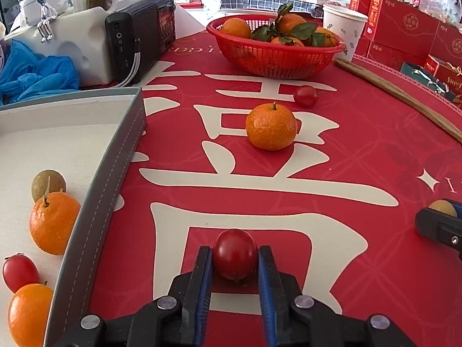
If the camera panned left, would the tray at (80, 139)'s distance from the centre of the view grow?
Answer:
no
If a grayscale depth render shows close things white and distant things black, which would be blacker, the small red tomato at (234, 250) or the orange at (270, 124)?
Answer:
the orange
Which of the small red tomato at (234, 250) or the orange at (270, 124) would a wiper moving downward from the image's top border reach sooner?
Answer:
the orange
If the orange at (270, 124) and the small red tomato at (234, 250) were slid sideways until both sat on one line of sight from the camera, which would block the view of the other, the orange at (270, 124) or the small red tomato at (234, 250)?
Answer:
the small red tomato
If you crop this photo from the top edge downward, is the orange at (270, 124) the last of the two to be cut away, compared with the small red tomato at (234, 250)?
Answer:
no
